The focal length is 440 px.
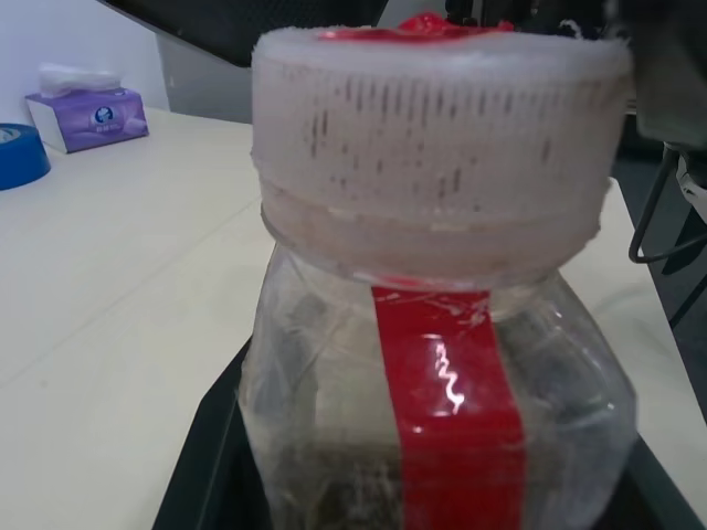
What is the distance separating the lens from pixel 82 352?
0.944 ft

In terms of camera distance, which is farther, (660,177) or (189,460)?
(660,177)

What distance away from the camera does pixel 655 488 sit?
0.06 meters

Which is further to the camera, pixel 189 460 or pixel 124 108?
pixel 124 108

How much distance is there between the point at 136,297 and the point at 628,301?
385mm

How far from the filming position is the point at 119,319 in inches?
12.50

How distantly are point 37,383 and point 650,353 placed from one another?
15.63 inches

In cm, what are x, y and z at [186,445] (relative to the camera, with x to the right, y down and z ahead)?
(-2.4, 2.6, 6.2)

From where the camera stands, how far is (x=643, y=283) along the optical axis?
363 millimetres

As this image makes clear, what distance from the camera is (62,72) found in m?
0.60

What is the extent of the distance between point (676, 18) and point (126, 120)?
2.360 feet

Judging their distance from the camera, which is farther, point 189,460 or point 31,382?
point 31,382

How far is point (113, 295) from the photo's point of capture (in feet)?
1.12

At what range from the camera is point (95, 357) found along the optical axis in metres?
0.28

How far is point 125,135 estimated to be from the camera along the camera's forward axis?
66.4 cm

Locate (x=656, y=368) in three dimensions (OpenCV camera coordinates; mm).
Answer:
(196, 69, 284)

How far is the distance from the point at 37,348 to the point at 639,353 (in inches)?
15.99
